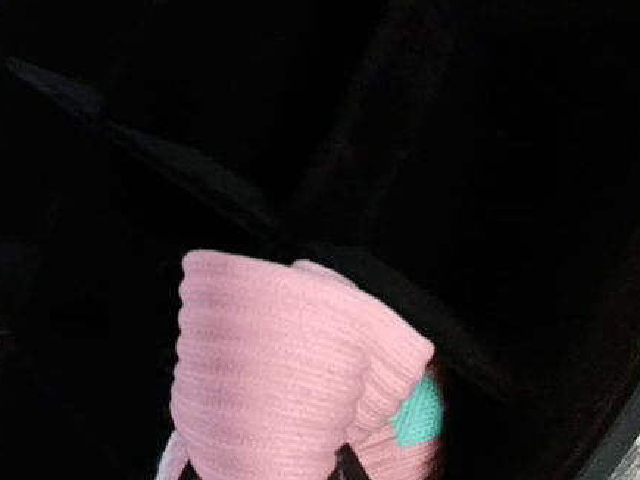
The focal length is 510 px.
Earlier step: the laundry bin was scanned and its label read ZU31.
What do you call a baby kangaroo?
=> A joey
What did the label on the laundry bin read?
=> ZU31
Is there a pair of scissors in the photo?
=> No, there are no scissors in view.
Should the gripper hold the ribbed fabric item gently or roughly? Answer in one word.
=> Gently
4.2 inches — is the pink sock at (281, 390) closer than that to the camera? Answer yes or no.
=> Yes
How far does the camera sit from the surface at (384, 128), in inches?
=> 5.2 inches
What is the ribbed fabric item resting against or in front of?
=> A dark, black background
